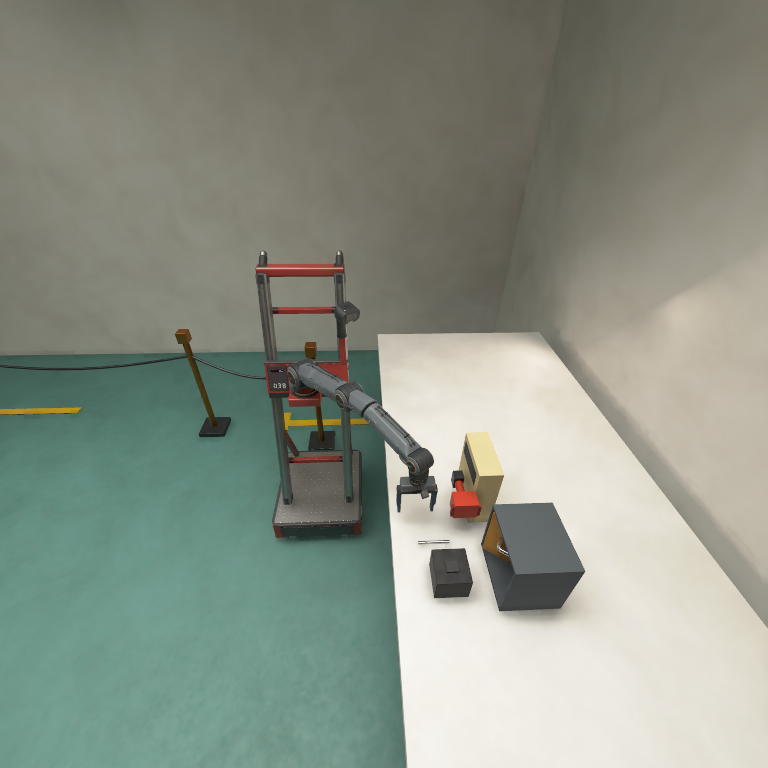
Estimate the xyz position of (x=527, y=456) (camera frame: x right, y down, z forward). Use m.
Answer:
(0.688, 0.347, 1.795)

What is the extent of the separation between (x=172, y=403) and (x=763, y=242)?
389.6 cm

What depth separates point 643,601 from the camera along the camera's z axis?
1276 mm

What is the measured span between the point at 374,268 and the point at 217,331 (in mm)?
1773

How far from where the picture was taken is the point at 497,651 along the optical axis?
45.45 inches

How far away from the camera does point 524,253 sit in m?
3.243

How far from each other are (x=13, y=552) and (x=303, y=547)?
5.705 feet

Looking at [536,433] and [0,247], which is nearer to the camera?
[536,433]

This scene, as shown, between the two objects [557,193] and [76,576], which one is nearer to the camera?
[76,576]

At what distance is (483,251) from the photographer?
11.642 feet

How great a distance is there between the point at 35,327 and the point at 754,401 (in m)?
5.478

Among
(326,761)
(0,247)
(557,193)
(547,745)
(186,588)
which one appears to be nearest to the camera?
(547,745)

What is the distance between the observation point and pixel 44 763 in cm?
154.6

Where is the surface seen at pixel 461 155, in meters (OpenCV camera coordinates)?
(0.634, -1.870, 3.066)

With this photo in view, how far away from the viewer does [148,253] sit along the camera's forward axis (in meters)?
3.413

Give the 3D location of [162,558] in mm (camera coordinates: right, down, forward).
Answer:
(-1325, 1044, 2241)

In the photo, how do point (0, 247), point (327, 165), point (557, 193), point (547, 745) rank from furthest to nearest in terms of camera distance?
point (0, 247) → point (327, 165) → point (557, 193) → point (547, 745)

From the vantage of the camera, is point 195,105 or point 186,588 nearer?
point 186,588

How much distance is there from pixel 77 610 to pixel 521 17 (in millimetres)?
4591

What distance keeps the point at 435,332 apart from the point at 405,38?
7.815 ft

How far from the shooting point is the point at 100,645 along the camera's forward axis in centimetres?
188.1

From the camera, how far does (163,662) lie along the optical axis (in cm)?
182.8

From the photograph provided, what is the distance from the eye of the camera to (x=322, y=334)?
4.000 metres
